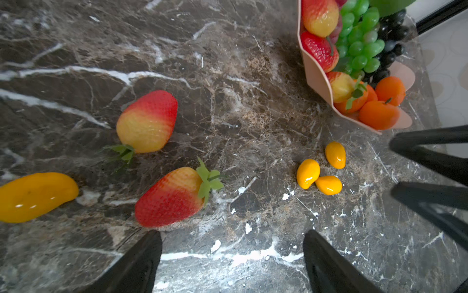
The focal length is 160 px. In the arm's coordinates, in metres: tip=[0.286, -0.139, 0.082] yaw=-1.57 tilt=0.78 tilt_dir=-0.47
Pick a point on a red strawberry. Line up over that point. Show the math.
Red strawberry: pixel (176, 197)
Where the gripper would land: (198, 217)
Error right in the picture: about -0.025 m
Error up in the picture: about 0.021 m
Picture right, in the arm's axes = (cos(yaw), sin(yaw)) = (cos(-1.57), sin(-1.57)) = (0.001, -1.000)
Picture up, in the arm's axes = (-sin(yaw), cos(yaw)) = (1.000, 0.001)
Move = error right * picture right + error up * picture up = -0.025 * (0.001, -1.000) + 0.021 * (1.000, 0.001) = (0.021, 0.025) m
Target = tip + move = (0.286, -0.139) + (0.021, 0.025) = (0.307, -0.114) m
Length of the move = sqrt(0.021^2 + 0.025^2) = 0.033 m
Lined up before moving (within 0.02 m)? 0.033 >= 0.02, so no
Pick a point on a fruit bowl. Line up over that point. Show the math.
Fruit bowl: pixel (317, 80)
Where the gripper would land: (198, 217)
Error right in the picture: about 0.126 m
Error up in the picture: about 0.142 m
Picture right, in the arm's axes = (cos(yaw), sin(yaw)) = (cos(-1.57), sin(-1.57)) = (0.001, -1.000)
Picture up, in the arm's axes = (-sin(yaw), cos(yaw)) = (1.000, 0.001)
Move = error right * picture right + error up * picture up = 0.126 * (0.001, -1.000) + 0.142 * (1.000, 0.001) = (0.142, -0.126) m
Target = tip + move = (0.286, -0.139) + (0.142, -0.126) = (0.428, -0.265) m
Length of the move = sqrt(0.142^2 + (-0.126)^2) = 0.190 m
Lined up before moving (within 0.02 m)? 0.190 >= 0.02, so no
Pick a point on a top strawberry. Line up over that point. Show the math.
Top strawberry: pixel (320, 11)
Where the gripper would land: (198, 217)
Error right in the picture: about 0.104 m
Error up in the picture: about 0.195 m
Picture right, in the arm's axes = (cos(yaw), sin(yaw)) = (cos(-1.57), sin(-1.57)) = (0.001, -1.000)
Picture up, in the arm's axes = (-sin(yaw), cos(yaw)) = (1.000, 0.001)
Move = error right * picture right + error up * picture up = 0.104 * (0.001, -1.000) + 0.195 * (1.000, 0.001) = (0.195, -0.104) m
Target = tip + move = (0.286, -0.139) + (0.195, -0.104) = (0.481, -0.243) m
Length of the move = sqrt(0.195^2 + (-0.104)^2) = 0.221 m
Lined up before moving (within 0.02 m)? 0.221 >= 0.02, so no
